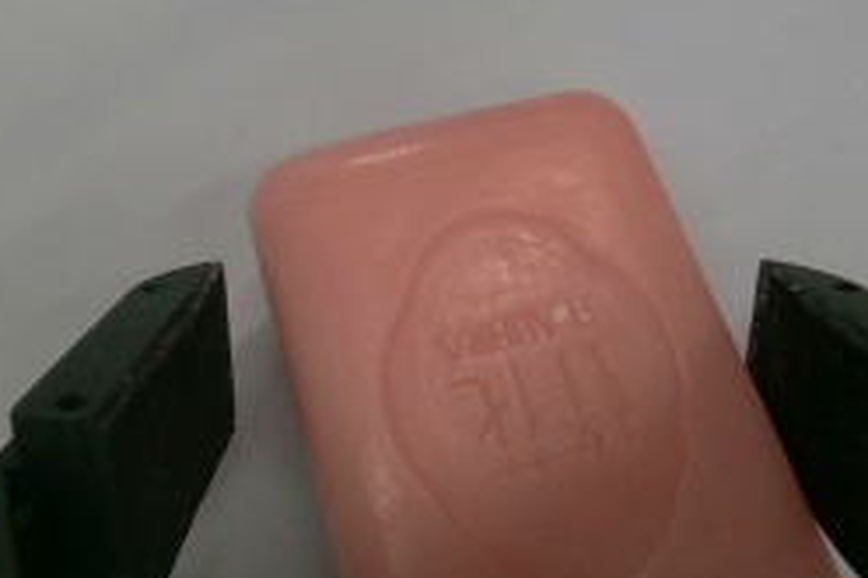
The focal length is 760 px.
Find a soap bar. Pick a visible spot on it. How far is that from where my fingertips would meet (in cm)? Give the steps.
Where the fingertips would meet: pixel (474, 317), depth: about 11.4 cm
Soap bar: pixel (575, 541), depth: about 8.0 cm
Ahead = object depth - fingertip depth = 8.0 - 11.4 = -3.4 cm
Right of the fingertips: about 0.8 cm
Down from the fingertips: about 2.1 cm
Total distance = sqrt(ahead^2 + right^2 + down^2) = sqrt((-3.4)^2 + 0.8^2 + 2.1^2) = 4.1 cm
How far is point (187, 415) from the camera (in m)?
0.081
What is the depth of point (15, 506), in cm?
6.5
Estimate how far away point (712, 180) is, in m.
0.127
